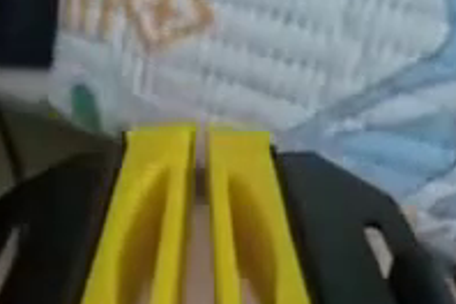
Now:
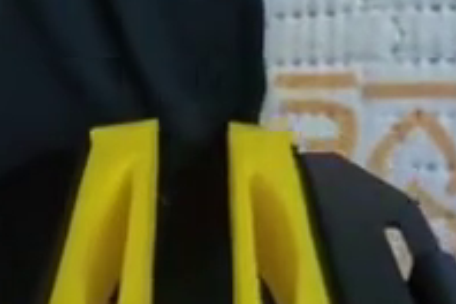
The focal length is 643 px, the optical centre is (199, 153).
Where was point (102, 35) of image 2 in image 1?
out of view
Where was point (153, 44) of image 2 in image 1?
out of view
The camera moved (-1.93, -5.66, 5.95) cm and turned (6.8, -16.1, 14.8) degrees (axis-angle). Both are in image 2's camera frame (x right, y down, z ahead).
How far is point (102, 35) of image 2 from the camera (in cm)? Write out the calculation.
Same point in image 1: out of view, so can't triangulate
Depth ~ 20.7 cm
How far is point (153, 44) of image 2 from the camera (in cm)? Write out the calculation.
Same point in image 1: out of view, so can't triangulate
Depth ~ 19.9 cm
